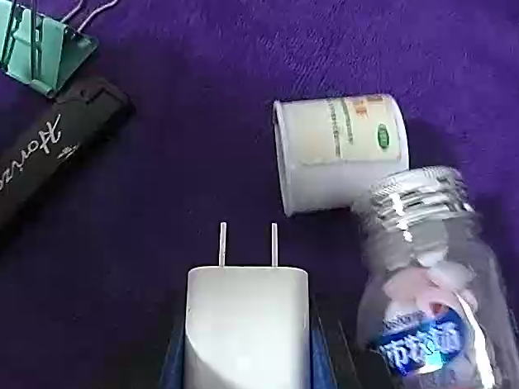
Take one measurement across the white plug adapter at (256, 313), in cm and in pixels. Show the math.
Actual size ≈ 2.6 cm
Edges: (185, 313), (308, 313)
Size in the image = 308 − 185 = 123 px
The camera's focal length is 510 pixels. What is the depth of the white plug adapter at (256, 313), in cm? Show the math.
Depth = focal length × actual size ÷ size in the image = 510 × 2.6 ÷ 123 = 10.8 cm
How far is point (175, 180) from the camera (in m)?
0.150
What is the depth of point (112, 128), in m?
0.154
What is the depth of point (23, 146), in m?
0.147
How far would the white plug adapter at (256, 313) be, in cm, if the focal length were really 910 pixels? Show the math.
Depth = focal length × actual size ÷ size in the image = 910 × 2.6 ÷ 123 = 19.2 cm
